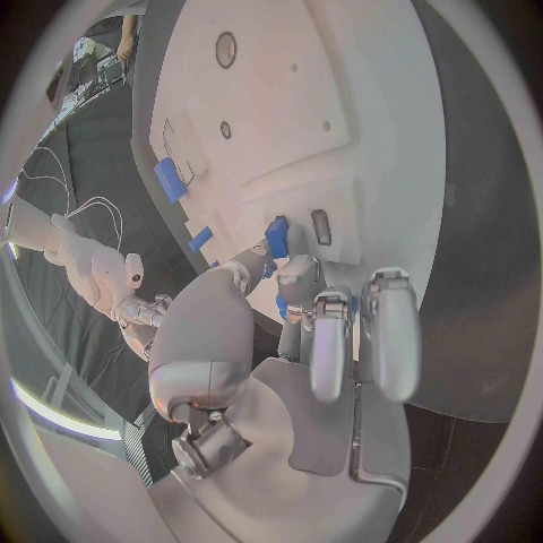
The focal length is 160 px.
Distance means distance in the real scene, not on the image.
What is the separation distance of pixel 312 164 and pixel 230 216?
12.7 centimetres

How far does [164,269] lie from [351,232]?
1190mm

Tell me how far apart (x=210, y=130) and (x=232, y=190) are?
0.180 feet

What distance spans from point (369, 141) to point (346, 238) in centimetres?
5.1

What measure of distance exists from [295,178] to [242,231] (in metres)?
0.10

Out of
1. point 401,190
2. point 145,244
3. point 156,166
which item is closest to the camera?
point 401,190

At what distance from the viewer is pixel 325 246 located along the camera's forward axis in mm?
112

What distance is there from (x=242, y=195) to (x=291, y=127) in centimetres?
8.4

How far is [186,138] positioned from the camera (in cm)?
12.7

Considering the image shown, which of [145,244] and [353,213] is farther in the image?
[145,244]

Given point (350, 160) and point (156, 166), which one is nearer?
point (350, 160)

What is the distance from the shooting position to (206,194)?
0.628ft

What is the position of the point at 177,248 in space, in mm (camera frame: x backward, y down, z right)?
(-989, -151, -714)

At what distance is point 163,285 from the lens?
0.95m

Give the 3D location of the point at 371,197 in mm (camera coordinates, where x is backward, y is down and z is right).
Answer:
(-75, -36, 58)

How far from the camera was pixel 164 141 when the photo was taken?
146mm

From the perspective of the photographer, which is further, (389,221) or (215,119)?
(215,119)

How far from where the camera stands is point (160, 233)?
33.91 inches

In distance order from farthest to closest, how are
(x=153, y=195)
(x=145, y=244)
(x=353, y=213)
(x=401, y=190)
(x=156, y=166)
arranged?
(x=145, y=244) → (x=153, y=195) → (x=156, y=166) → (x=353, y=213) → (x=401, y=190)

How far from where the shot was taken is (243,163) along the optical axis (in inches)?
4.44

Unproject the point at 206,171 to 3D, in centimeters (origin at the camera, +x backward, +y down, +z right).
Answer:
(-15.9, -10.0, -8.2)

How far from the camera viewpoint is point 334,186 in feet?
0.27

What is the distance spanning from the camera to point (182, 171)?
159 mm
